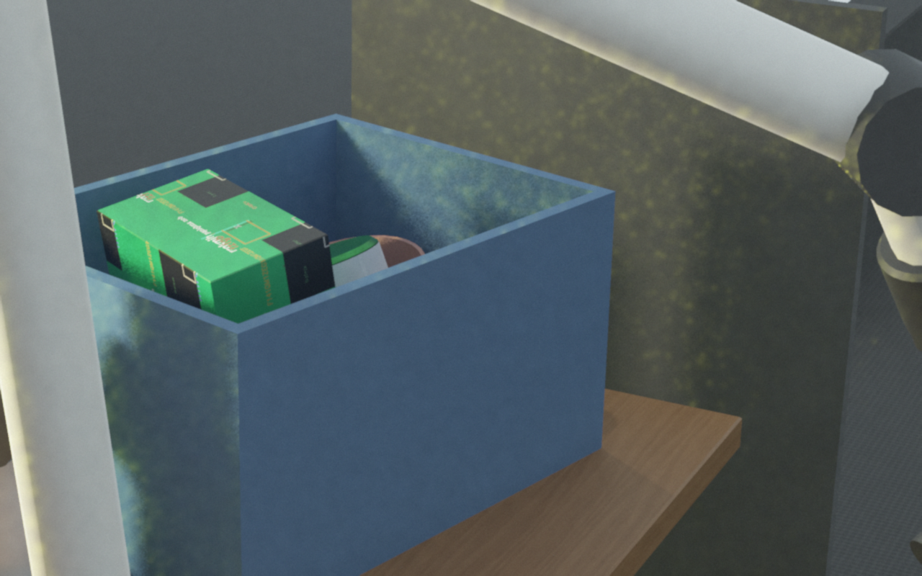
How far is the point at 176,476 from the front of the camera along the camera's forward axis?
4.425 ft

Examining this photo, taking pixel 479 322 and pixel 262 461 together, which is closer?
pixel 262 461

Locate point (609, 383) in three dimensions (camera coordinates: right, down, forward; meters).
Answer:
(0.155, 0.100, 2.108)

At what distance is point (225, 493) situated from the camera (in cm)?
131.9

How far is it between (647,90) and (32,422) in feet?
3.451

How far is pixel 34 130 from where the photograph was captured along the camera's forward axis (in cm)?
99.6

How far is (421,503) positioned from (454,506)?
0.134ft

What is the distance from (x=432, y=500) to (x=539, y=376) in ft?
0.445

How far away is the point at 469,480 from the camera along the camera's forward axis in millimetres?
1502

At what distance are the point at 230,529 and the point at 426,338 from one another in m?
0.200

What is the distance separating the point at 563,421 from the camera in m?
1.580

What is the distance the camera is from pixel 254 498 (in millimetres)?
1321

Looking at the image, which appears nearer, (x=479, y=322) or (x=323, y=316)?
(x=323, y=316)

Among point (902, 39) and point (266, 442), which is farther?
point (902, 39)

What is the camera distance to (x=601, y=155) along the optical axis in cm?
202.8

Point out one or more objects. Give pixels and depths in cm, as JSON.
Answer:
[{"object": "box", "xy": [215, 248], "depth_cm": 141.9}]

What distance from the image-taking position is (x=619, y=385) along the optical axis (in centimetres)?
210.4

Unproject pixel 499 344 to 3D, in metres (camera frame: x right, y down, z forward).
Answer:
(0.029, 0.042, 1.487)
